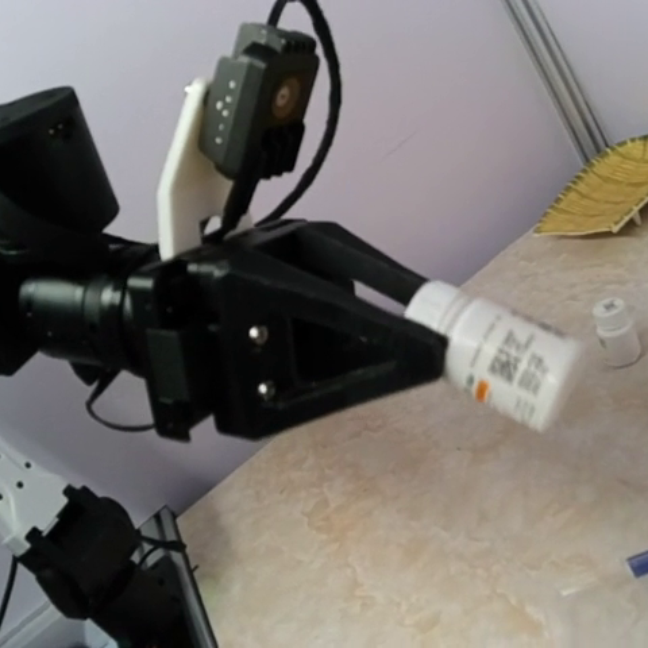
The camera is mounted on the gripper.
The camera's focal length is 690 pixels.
**Question:** To make 'the white bottle near (510, 361) is ___ the camera than the small white cap near (609, 311)' false, which would you put in the blank, closer to or farther from?
**Answer:** farther from

**Question:** For a person standing opposite the camera and facing it, which side of the white bottle near (510, 361) is the small white cap near (609, 311) on from their point of view, right or left?
**Answer:** left

**Question:** Assuming identical actual sizes, which would cover fewer pixels: the small white cap near (609, 311) or the white bottle near (510, 361)?
**Answer:** the small white cap

**Question:** An instruction says 'move ___ from the white bottle near (510, 361) to reach the small white cap near (609, 311)' in the camera's view. Which word would make it wrong, right or left?
**Answer:** left

